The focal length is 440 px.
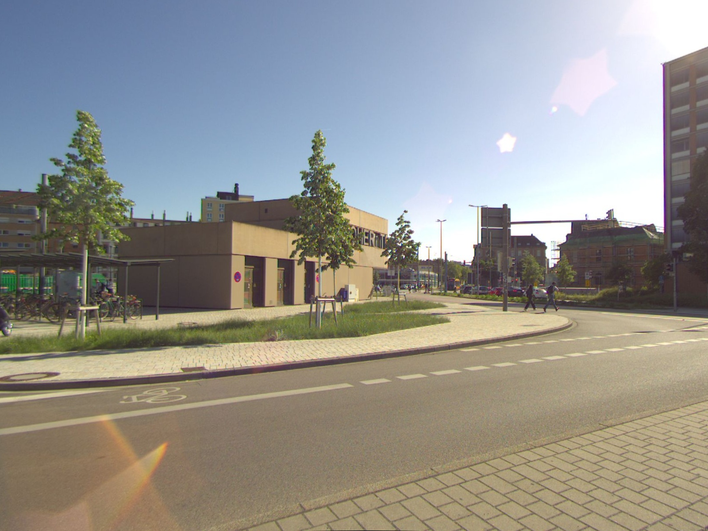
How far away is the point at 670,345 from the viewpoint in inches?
374

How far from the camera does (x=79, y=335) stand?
36.2ft

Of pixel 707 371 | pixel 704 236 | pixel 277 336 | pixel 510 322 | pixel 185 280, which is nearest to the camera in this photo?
pixel 707 371

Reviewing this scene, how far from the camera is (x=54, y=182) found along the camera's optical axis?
38.3 feet

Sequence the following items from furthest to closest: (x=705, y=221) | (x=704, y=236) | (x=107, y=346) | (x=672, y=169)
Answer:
(x=672, y=169) → (x=705, y=221) → (x=704, y=236) → (x=107, y=346)

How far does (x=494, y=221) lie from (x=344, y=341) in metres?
18.6

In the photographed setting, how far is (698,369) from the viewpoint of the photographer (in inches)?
274

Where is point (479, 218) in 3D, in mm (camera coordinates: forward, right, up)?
(26272, 7671, 2715)

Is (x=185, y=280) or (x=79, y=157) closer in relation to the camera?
(x=79, y=157)

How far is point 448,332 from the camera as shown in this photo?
1201 centimetres

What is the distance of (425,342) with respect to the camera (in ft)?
32.8

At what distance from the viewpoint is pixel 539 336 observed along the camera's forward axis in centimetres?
1142

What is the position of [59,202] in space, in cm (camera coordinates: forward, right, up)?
(1072, -705, 145)

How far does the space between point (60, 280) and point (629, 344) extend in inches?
1036

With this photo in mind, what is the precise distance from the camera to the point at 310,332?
1203 centimetres

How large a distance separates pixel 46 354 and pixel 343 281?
85.7 feet

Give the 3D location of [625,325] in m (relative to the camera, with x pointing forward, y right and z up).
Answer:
(14.37, 9.15, -1.96)

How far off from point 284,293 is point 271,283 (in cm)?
203

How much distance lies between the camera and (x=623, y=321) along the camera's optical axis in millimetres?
15889

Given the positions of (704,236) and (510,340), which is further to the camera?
(704,236)

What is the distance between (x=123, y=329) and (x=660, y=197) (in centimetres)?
8472

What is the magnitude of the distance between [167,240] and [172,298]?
10.6 ft

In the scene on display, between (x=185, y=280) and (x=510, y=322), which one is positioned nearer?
(x=510, y=322)
